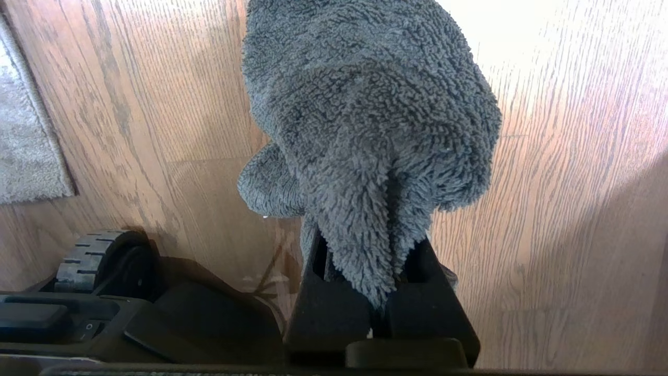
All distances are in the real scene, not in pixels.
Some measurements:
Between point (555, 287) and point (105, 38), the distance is seventy-six centimetres.
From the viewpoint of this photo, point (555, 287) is fifty-six centimetres away.
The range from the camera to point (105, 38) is forty-two centimetres.
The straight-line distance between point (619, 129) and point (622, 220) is fifteen centimetres.
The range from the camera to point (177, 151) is forty-seven centimetres.
